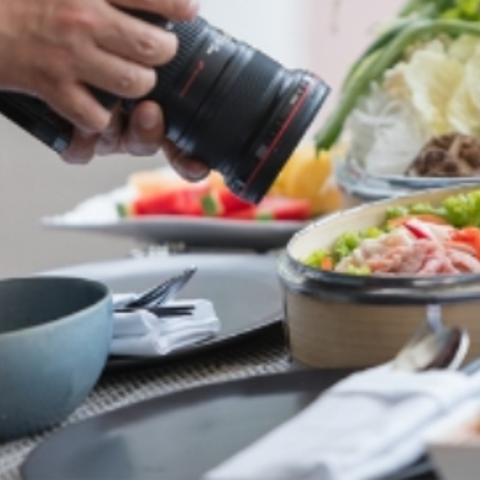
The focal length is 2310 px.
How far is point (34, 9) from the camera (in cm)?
133.2
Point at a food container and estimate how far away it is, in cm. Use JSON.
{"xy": [463, 299], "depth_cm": 128.9}
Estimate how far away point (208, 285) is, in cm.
162.0
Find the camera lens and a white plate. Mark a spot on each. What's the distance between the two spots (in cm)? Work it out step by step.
Camera lens: pixel (234, 106), depth ≈ 137.5 cm
White plate: pixel (173, 225), depth ≈ 192.6 cm
Difference across the image ≈ 12.6 cm
Depth difference = 192.6 − 137.5 = 55.1 cm
Total distance = √(difference across the image² + depth difference²) = √(12.6² + 55.1²) = 56.5 cm
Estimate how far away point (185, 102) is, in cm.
137.3
